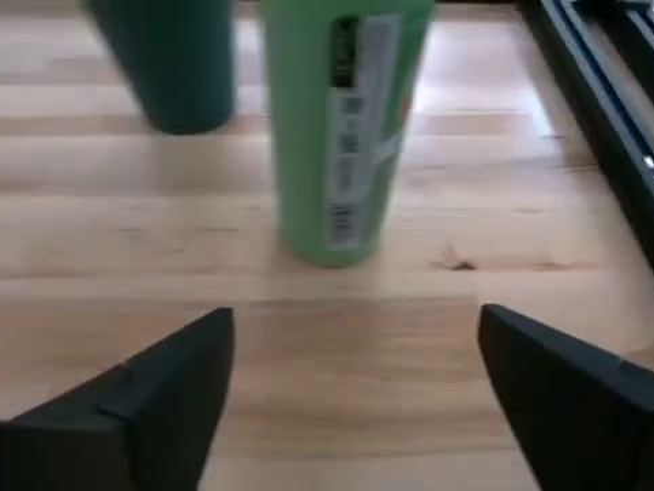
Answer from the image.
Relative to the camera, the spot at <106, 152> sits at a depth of 24.8 cm.
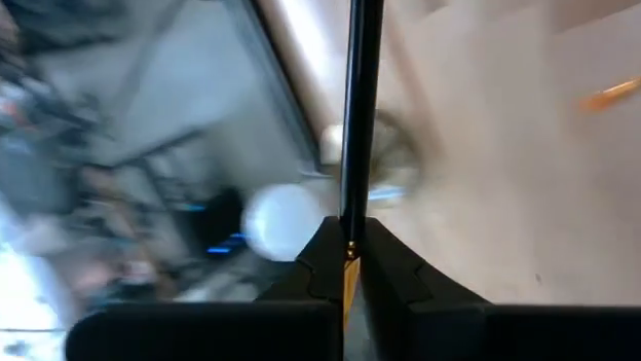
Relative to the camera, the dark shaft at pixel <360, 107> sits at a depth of 8.3 cm.
